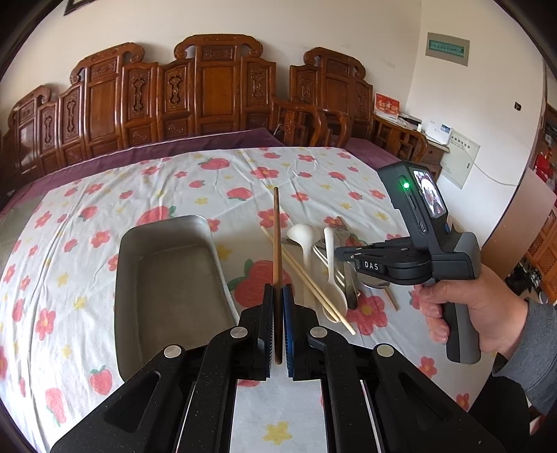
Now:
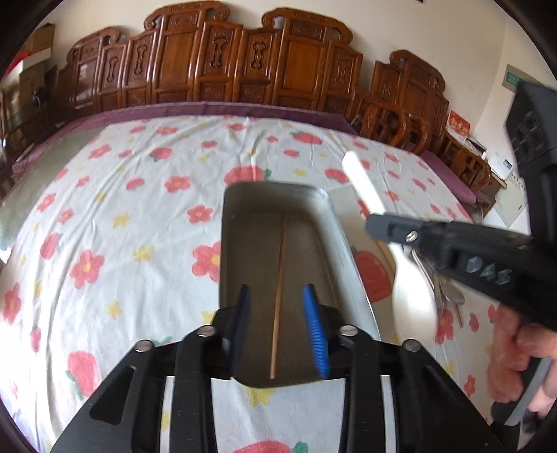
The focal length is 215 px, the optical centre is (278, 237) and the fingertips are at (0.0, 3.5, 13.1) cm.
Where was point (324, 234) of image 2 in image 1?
[213, 256]
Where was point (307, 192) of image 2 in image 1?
[193, 221]
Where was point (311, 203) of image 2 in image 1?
[199, 231]
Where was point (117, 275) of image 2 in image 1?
[65, 324]
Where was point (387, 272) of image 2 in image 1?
[289, 275]
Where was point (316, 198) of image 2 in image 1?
[201, 225]
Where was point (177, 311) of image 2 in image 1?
[106, 344]
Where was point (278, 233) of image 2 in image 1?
[180, 263]
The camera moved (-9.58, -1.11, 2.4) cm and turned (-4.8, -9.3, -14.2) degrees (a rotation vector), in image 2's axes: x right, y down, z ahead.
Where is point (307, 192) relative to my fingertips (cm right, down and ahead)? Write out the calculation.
Same point in image 1: (193, 221)
Lens distortion: too large to triangulate
Depth by eye ≈ 25.7 cm
Right of the camera ≈ 3.6 cm
Down from the camera ≈ -5.5 cm
From the fingertips = (right, down, depth) - fingertips = (3.6, -5.5, 25.7) - (0.0, 3.5, 13.1) = (3.6, -9.0, 12.6) cm
If I closed now, would that point be between the fingertips? no
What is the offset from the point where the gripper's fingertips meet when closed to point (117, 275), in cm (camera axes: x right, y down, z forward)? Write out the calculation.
Same point in image 1: (65, 324)
Lens distortion: too large to triangulate
Depth by eye ≈ 18.7 cm
Right of the camera ≈ -18.0 cm
Down from the camera ≈ 4.2 cm
From the fingertips = (right, down, depth) - fingertips = (-18.0, 4.2, 18.7) - (0.0, 3.5, 13.1) = (-18.0, 0.7, 5.6) cm
If I closed now, would that point be between the fingertips? no
